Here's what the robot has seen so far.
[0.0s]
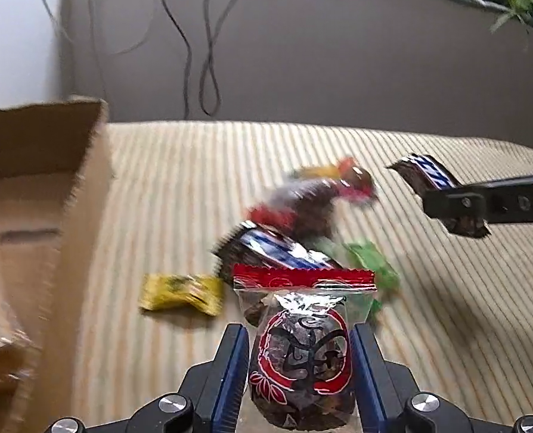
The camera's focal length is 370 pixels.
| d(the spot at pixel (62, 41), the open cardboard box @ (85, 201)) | 51.5 centimeters |
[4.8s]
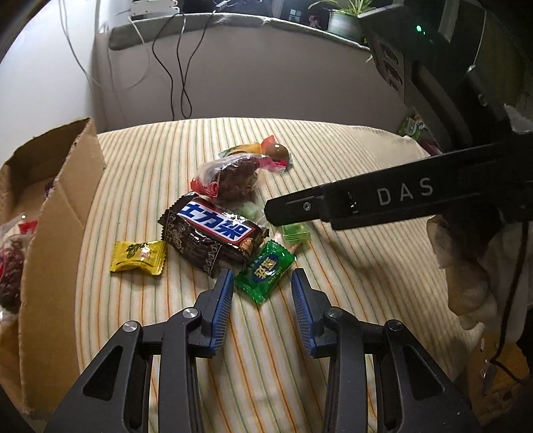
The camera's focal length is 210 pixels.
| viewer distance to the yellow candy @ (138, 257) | 12.3 centimeters |
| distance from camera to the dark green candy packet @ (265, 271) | 13.6 centimeters |
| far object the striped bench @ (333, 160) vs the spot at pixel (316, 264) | the striped bench @ (333, 160) |
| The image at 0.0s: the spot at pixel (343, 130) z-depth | 38.6 centimeters |
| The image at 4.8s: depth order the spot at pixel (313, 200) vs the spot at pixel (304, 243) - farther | the spot at pixel (304, 243) |
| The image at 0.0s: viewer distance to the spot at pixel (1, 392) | 13.0 centimeters |
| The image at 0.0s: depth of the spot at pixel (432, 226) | 27.9 centimeters |
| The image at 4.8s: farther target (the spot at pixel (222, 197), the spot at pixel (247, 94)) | the spot at pixel (247, 94) |
